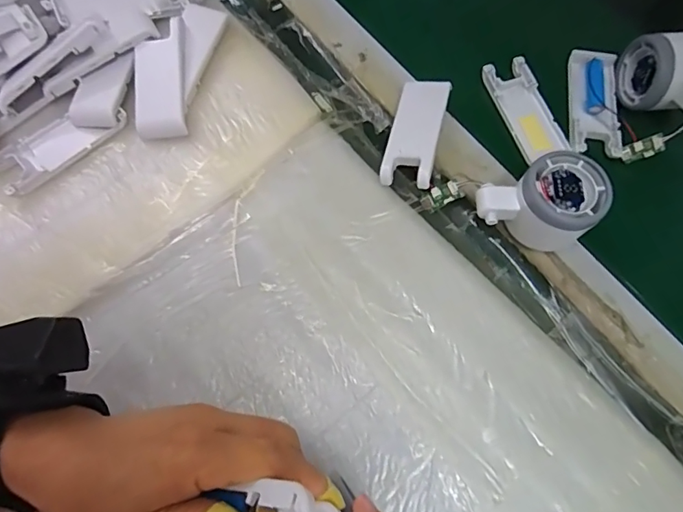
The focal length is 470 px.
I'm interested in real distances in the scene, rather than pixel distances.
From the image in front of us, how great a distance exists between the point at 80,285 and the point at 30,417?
12.3cm

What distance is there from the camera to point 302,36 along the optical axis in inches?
16.84

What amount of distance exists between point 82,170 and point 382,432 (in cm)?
30.1

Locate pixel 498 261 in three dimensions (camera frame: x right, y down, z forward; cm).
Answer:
(12.0, 0.4, 35.7)

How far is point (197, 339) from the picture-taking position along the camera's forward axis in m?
0.335

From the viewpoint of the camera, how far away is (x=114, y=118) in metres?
0.373

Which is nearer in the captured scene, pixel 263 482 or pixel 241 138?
pixel 263 482

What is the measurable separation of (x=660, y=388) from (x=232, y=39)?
1.421ft

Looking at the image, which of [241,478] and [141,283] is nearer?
[241,478]

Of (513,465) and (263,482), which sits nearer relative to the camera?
(263,482)

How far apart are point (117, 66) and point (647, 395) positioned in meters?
0.463

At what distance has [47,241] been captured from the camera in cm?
34.9

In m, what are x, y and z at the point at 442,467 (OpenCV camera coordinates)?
(0.066, 0.138, 0.305)

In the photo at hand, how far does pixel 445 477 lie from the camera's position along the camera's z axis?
0.993 feet

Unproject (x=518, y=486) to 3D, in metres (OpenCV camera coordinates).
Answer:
(0.114, 0.148, 0.299)

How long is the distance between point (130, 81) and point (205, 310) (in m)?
0.197

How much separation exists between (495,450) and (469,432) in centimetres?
2.0

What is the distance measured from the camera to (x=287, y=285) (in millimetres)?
347

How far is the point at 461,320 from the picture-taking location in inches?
13.07

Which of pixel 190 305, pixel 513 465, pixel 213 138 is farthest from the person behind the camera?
pixel 213 138

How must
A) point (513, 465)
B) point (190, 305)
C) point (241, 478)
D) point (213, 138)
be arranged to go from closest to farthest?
point (241, 478), point (513, 465), point (190, 305), point (213, 138)

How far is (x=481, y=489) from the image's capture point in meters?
0.300

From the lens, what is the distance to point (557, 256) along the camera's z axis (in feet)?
1.161
